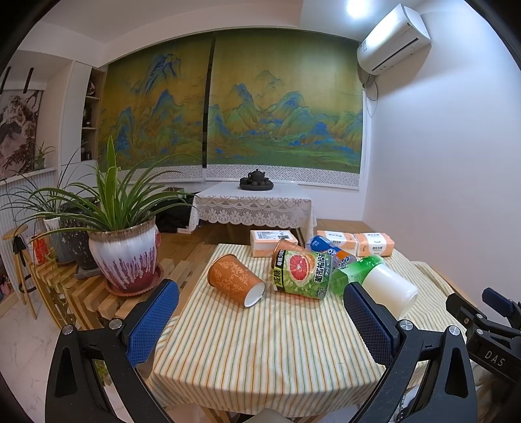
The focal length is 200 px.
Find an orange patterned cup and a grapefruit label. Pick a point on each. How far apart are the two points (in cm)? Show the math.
Orange patterned cup: at (234, 279), depth ≈ 32.1 cm
Grapefruit label: at (301, 273), depth ≈ 32.7 cm
Gap in the image plane ≈ 11.1 cm
Depth gap = 32.7 - 32.1 = 0.6 cm
Total distance = √(gap in the image plane² + depth gap²) = √(11.1² + 0.6²) = 11.1 cm
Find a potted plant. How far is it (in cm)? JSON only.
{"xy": [125, 250], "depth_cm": 29.4}
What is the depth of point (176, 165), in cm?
179.6
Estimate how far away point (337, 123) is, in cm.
163.4
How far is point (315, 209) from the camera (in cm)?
191.6
